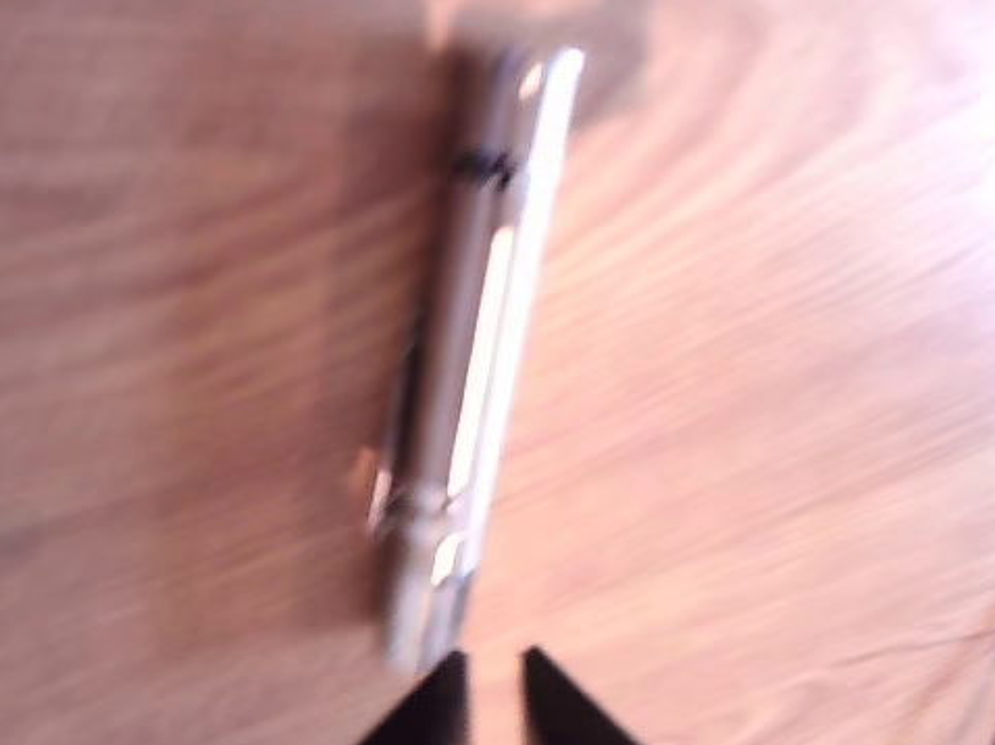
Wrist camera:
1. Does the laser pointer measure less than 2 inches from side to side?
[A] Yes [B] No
[A]
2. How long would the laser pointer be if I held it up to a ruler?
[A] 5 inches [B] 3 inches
[A]
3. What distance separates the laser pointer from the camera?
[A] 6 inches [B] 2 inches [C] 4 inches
[A]
